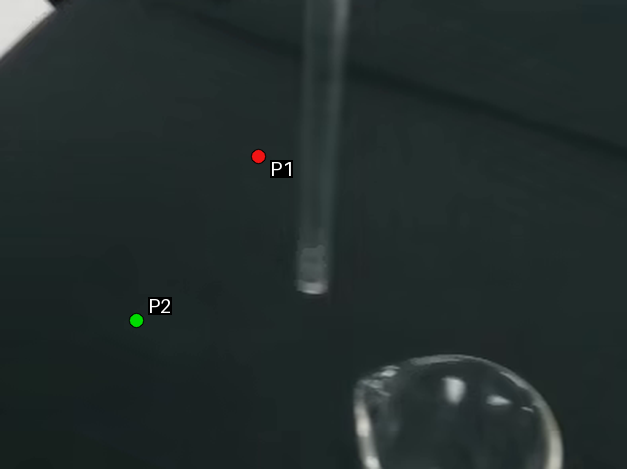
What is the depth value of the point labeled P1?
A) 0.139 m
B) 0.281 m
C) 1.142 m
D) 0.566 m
D
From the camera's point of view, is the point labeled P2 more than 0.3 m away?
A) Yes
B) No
A
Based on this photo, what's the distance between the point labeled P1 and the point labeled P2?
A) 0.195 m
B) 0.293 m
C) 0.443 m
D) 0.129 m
D
